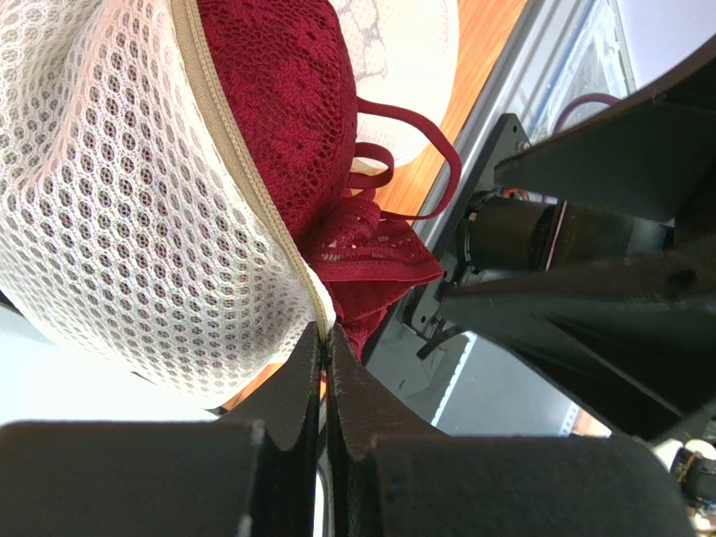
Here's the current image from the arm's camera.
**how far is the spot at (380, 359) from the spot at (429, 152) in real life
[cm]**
16

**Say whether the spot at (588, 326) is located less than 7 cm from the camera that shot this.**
no

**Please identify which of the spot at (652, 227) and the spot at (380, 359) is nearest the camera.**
spot at (652, 227)

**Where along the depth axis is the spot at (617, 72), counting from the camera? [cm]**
56

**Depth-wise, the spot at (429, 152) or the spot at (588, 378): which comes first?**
spot at (588, 378)

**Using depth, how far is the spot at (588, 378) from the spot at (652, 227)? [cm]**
18

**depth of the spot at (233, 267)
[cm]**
12

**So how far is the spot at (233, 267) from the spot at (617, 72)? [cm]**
59

